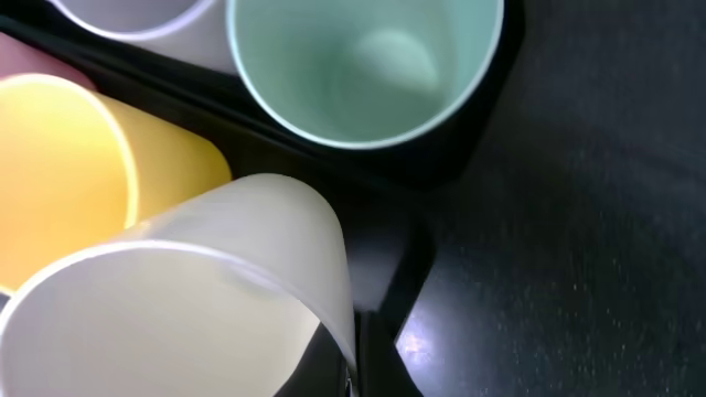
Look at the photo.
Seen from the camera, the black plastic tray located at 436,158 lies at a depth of 171 mm.
